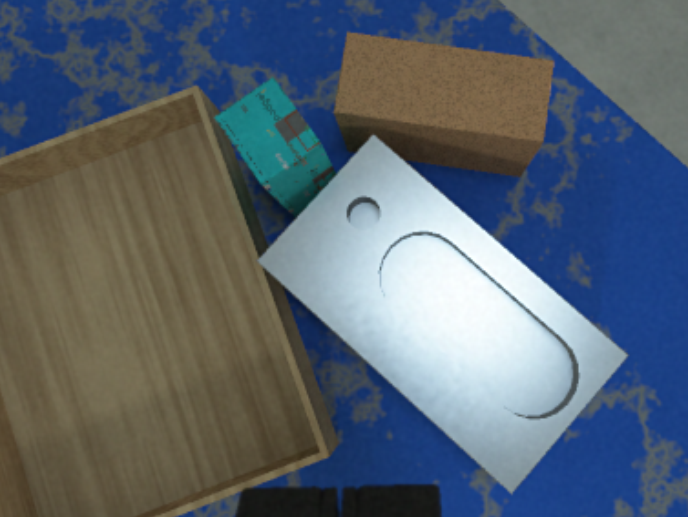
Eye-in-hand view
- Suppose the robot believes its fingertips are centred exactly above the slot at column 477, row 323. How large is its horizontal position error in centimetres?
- 5.3 cm
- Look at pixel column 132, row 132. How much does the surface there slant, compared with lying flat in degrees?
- 90 deg
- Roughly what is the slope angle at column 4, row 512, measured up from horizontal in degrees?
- 90 deg
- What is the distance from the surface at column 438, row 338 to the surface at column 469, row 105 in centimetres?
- 11.7 cm
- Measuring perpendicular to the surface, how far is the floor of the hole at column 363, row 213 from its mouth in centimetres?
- 1.6 cm
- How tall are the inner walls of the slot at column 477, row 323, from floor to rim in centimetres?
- 1.4 cm
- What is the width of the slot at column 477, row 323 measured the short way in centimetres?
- 4.3 cm
